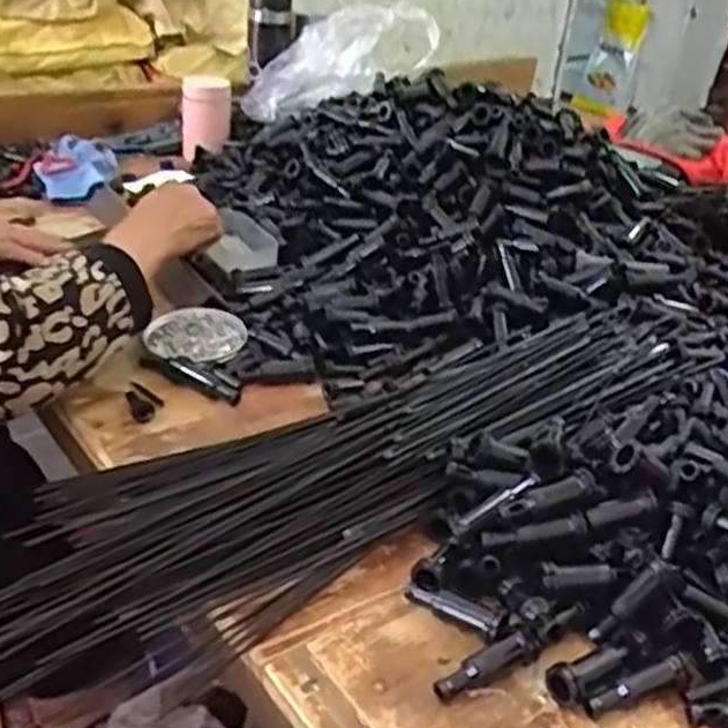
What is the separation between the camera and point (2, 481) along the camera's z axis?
939 millimetres

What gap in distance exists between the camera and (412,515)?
24.22 inches

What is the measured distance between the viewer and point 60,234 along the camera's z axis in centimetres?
102.4

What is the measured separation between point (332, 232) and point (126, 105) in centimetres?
46.8

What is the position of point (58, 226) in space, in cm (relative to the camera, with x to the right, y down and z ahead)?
(-35.4, -15.9, 103.2)

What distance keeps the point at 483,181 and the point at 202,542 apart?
21.31 inches

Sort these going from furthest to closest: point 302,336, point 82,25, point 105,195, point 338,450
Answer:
1. point 82,25
2. point 105,195
3. point 302,336
4. point 338,450

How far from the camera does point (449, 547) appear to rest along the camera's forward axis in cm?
58.9

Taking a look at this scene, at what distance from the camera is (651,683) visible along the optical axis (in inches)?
20.01

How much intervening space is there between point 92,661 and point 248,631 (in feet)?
1.803

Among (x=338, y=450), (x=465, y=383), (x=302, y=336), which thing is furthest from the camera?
(x=302, y=336)

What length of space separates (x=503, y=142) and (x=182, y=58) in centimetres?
150.2

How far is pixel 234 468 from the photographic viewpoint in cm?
64.0

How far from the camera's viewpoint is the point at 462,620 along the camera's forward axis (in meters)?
0.553

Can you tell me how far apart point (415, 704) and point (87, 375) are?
0.381m

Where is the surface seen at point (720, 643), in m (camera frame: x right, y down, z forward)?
(0.212, 0.166, 0.528)

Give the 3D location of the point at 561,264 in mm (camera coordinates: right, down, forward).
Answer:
(199, -100, 893)

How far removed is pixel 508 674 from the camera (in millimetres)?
522

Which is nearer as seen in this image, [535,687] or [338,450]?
[535,687]

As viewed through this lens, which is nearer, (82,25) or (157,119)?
(157,119)

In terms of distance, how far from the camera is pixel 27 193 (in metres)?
1.106

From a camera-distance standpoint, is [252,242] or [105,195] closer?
[252,242]

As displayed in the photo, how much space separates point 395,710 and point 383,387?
332 mm
